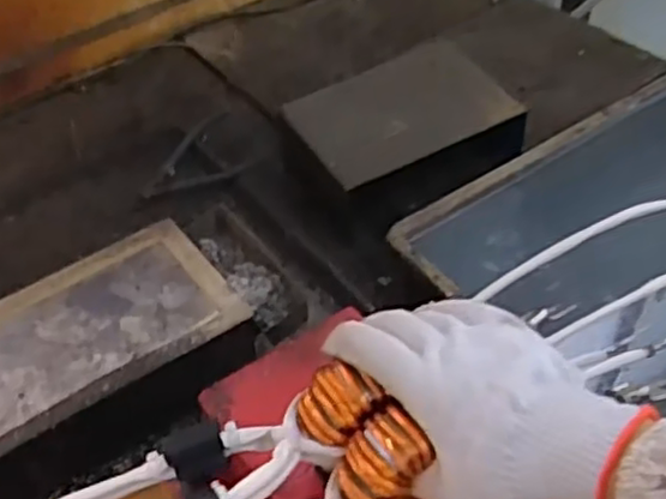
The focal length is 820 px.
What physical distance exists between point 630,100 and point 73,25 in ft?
2.20

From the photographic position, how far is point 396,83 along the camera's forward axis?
85.0 centimetres

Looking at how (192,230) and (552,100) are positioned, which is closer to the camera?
(192,230)

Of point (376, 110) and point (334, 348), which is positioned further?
point (376, 110)

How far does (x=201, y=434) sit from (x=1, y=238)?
18.37 inches

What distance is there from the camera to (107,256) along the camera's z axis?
0.69 m

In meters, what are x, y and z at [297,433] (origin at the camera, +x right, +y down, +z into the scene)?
(-0.020, 0.102, 0.447)

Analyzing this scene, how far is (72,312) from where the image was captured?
0.64m

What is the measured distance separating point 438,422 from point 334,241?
0.41 meters

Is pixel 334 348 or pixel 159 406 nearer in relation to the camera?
pixel 334 348

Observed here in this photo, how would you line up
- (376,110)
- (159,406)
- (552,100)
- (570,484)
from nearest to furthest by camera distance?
1. (570,484)
2. (159,406)
3. (376,110)
4. (552,100)

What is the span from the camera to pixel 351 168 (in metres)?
0.78

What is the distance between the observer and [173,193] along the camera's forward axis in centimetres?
83.4

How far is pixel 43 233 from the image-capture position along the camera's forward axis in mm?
820

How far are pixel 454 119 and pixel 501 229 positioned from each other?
0.455 feet

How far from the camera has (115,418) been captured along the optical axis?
0.62 meters

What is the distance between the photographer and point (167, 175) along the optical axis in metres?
0.88

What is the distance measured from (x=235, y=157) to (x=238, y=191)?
0.05 meters

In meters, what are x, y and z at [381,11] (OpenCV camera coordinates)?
(0.063, -0.321, 1.137)

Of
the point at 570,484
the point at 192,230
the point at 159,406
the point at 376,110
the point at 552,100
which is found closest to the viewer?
the point at 570,484

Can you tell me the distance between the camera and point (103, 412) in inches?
24.29

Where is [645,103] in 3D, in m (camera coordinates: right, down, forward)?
(0.311, -0.145, 0.849)

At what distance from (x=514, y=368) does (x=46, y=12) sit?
82.9 centimetres
